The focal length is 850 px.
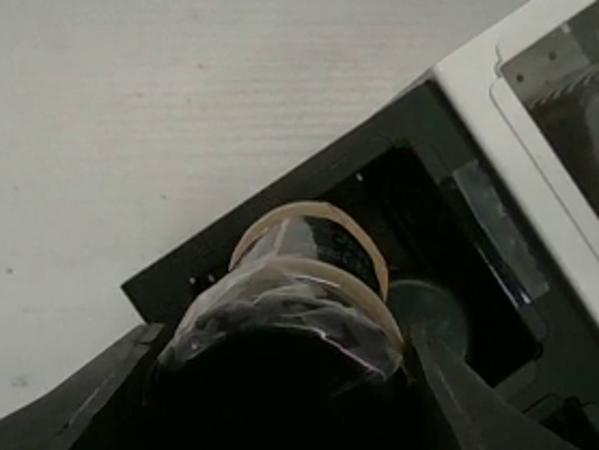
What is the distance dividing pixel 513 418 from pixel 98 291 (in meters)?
0.29

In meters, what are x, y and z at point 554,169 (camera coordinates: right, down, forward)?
(0.074, -0.016, 0.244)

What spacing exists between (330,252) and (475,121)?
88 millimetres

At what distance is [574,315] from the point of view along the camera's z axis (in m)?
0.25

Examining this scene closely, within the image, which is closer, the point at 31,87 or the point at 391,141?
the point at 391,141

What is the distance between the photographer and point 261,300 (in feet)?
0.41

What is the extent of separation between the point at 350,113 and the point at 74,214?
12.7 centimetres

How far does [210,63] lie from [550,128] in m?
0.17

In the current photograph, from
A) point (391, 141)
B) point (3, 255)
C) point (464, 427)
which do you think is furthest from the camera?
point (3, 255)

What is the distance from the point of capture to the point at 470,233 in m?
0.24

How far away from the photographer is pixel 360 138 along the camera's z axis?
0.24 metres

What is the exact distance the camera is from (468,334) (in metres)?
0.25

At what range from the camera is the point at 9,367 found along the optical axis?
0.36 metres

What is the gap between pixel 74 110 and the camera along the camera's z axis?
0.36 metres

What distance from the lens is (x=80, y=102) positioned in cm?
36.4

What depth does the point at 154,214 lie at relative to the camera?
1.201 feet

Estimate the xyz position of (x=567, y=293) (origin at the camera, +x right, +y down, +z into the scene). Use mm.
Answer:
(79, 20, 246)

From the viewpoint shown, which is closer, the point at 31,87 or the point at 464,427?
the point at 464,427

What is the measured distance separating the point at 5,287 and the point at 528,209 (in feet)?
0.74

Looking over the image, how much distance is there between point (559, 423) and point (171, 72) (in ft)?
0.71

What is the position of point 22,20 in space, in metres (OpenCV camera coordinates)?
(-0.117, -0.087, 0.362)

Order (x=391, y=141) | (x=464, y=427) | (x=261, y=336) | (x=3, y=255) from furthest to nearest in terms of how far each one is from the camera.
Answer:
(x=3, y=255), (x=391, y=141), (x=261, y=336), (x=464, y=427)

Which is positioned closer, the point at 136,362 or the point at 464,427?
the point at 464,427
